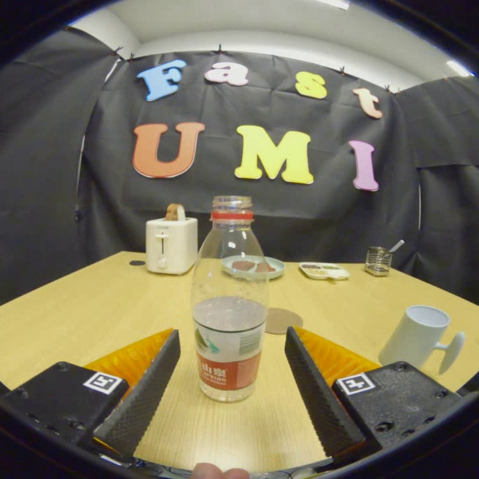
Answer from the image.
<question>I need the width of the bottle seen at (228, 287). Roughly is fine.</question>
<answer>6 cm</answer>
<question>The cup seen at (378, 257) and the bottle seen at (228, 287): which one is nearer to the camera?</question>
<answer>the bottle</answer>
